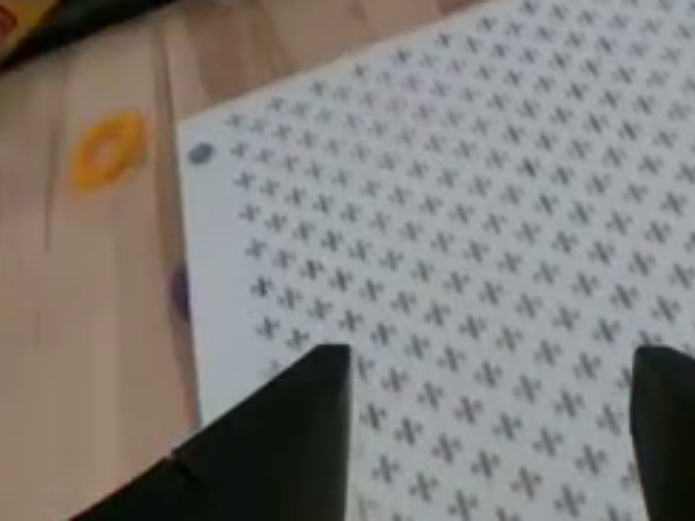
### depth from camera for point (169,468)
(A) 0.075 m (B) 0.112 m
(A) 0.075 m

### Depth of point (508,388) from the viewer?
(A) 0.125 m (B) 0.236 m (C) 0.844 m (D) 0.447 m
(B) 0.236 m

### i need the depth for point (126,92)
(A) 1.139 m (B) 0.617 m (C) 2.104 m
(B) 0.617 m

